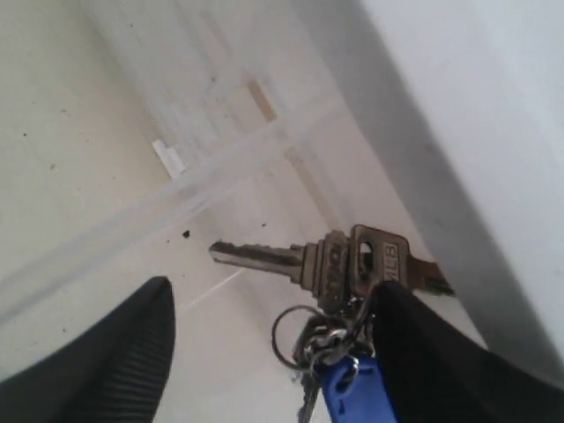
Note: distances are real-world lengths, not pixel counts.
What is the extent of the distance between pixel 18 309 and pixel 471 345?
0.794 ft

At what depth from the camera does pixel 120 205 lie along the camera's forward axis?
0.265m

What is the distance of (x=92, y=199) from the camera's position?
0.260 metres

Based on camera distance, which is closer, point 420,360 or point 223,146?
point 420,360

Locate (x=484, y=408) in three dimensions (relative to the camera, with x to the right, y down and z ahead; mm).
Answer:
(29, 31, 63)

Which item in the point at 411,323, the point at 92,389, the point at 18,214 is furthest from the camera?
the point at 18,214

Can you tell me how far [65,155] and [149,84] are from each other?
6.7cm

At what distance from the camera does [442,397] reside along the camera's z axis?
0.077 m

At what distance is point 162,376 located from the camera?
0.108 metres

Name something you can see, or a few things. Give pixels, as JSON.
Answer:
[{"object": "blue tag", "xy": [356, 391]}, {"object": "keys", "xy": [339, 261]}]

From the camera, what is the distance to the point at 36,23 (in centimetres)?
26.2

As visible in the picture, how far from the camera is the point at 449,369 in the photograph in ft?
0.247

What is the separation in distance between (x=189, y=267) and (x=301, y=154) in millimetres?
110

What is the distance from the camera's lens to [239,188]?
29.2cm

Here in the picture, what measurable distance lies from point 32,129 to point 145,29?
0.094 m

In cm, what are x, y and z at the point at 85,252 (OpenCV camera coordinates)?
(-11.4, 3.5, 25.5)

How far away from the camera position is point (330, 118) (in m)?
0.322

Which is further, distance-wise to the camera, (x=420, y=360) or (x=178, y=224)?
(x=178, y=224)
